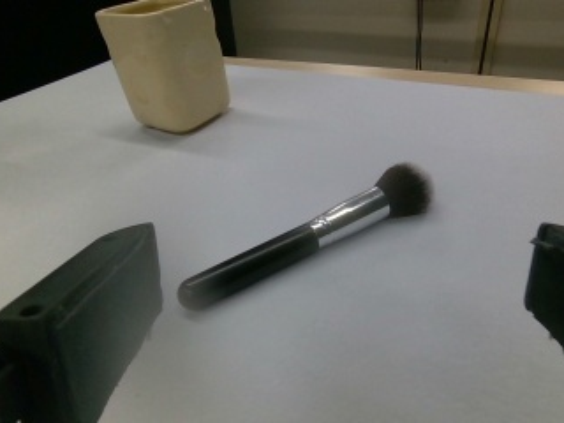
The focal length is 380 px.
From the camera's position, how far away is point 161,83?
0.344 m

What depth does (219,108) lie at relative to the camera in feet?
1.294

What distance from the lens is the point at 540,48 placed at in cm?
121.7

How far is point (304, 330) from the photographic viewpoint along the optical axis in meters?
0.183

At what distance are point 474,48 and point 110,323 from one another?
60.75 inches

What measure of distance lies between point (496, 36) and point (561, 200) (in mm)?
1315

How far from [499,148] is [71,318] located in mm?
306

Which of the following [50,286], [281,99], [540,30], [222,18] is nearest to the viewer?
[50,286]

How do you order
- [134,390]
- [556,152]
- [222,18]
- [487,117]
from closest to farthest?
[134,390] < [556,152] < [487,117] < [222,18]

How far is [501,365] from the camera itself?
0.153 meters

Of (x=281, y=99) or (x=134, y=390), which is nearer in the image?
(x=134, y=390)

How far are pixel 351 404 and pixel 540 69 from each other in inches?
59.38

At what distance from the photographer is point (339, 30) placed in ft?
4.873

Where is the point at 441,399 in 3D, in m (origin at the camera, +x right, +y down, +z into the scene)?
(0.063, 0.074, 0.147)

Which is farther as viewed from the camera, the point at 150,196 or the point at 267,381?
the point at 150,196

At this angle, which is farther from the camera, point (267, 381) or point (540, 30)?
point (540, 30)

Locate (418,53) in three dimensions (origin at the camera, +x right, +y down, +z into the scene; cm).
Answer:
(51.0, -58.7, 138.8)

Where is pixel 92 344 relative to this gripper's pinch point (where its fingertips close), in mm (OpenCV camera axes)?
(-49, 16, -44)

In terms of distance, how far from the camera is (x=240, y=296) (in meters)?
0.205

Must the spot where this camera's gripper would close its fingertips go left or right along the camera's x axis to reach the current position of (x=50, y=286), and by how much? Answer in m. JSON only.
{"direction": "left", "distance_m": 0.055}

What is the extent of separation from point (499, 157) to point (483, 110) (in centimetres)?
8.7

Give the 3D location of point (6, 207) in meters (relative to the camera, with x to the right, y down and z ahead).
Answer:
(-0.215, -0.003, 0.313)

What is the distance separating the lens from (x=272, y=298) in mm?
201

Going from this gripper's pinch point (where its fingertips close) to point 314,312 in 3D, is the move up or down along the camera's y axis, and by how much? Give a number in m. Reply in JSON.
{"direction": "down", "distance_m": 0.044}

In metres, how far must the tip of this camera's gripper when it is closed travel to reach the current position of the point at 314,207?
0.147

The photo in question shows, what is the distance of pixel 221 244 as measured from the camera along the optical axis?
0.242 metres

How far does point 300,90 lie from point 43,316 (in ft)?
1.344
